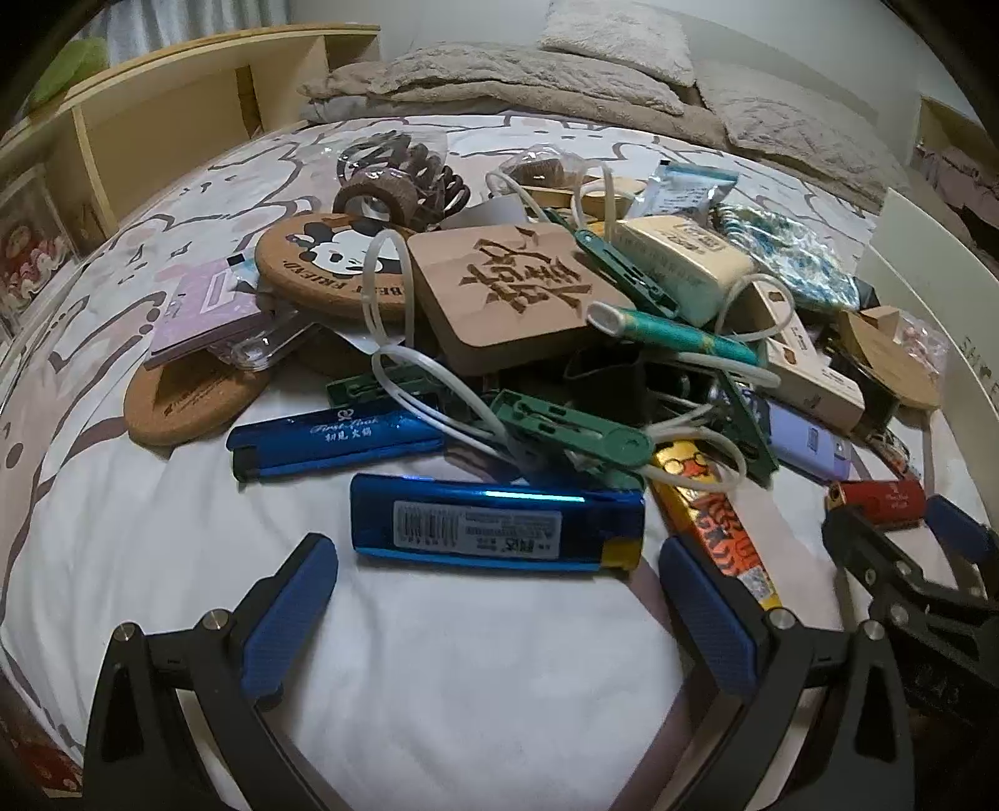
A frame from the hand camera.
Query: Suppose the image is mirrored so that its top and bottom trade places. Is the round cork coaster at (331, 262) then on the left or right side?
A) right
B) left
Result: B
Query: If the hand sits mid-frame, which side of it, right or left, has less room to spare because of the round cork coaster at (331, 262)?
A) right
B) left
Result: B
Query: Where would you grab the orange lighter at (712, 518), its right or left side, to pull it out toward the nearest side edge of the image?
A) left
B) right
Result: B
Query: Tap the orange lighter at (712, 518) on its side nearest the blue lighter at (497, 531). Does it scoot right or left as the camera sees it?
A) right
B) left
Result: A
